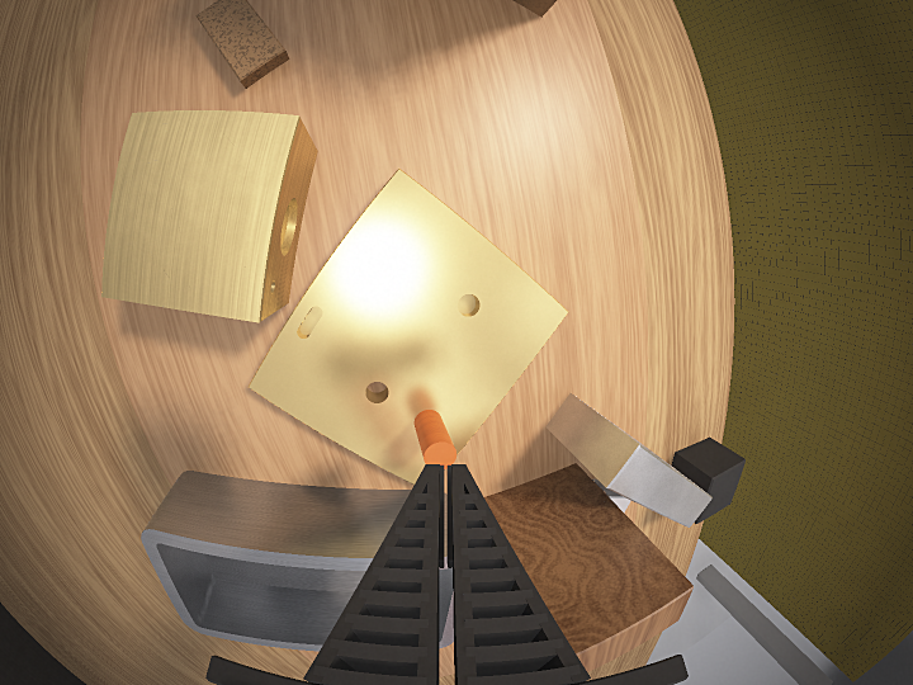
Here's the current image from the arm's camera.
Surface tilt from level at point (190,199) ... 0 deg
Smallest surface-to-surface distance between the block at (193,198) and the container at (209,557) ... 9.3cm
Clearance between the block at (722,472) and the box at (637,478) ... 2.6cm
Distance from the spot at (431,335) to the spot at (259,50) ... 15.0cm
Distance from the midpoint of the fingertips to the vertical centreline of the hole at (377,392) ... 1.8cm
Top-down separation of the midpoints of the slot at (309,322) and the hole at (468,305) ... 6.6cm
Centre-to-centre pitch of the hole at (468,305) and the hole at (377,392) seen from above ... 5.3cm
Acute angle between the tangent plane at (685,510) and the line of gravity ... 90 deg
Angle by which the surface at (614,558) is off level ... 90 deg
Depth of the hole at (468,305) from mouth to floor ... 0.6cm
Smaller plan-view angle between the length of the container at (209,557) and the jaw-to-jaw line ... 7 deg
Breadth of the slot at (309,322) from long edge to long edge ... 0.5cm
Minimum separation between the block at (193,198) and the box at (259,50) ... 2.6cm
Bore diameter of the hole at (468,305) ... 1.0cm
